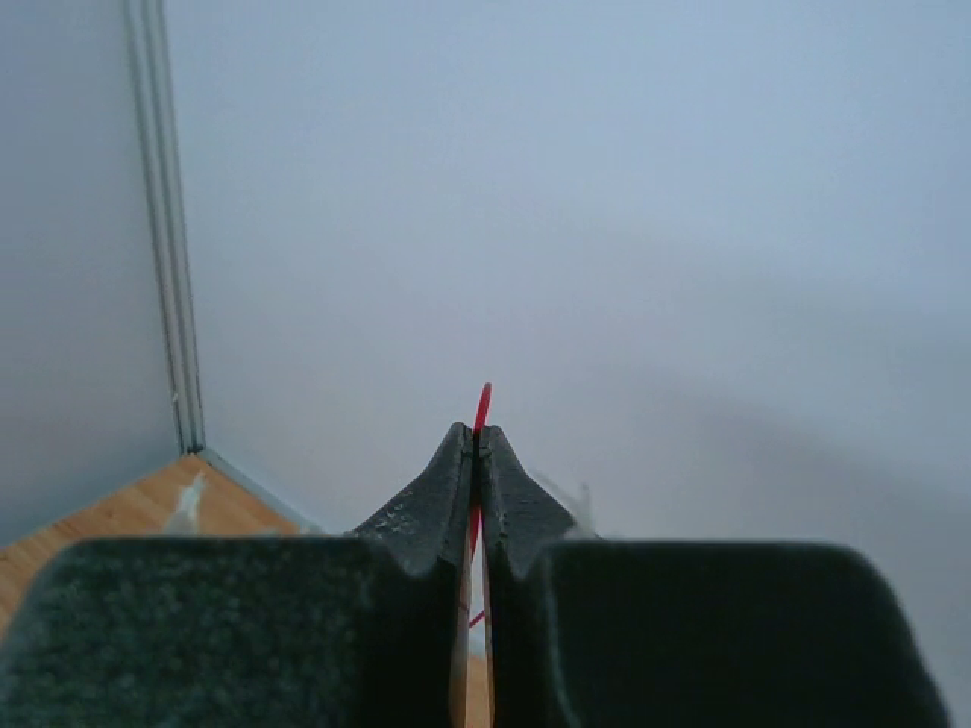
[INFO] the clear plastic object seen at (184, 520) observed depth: 815 millimetres
